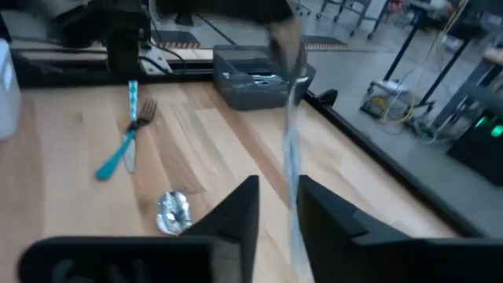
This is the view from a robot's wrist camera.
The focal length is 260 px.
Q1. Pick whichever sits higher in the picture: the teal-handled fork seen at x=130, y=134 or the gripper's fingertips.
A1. In the picture, the teal-handled fork seen at x=130, y=134 appears higher than the gripper's fingertips.

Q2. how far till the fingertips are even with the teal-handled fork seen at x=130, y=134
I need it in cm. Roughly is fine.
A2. About 27 centimetres, forward only.

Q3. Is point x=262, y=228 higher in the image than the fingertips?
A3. No.

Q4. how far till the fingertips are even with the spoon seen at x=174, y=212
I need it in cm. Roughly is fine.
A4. About 14 centimetres, forward only.

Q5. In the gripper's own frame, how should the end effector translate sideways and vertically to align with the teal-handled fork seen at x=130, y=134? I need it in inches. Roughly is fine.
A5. It's 8 inches to the left and 3 inches down in the gripper's frame.

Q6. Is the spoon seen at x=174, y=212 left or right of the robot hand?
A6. Left for the spoon seen at x=174, y=212.

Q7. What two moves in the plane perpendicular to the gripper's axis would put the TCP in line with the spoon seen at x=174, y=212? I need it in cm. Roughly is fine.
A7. The sideways and vertical offset from the gripper's axis to the spoon seen at x=174, y=212 is 10 centimetres to the left and 12 centimetres down.

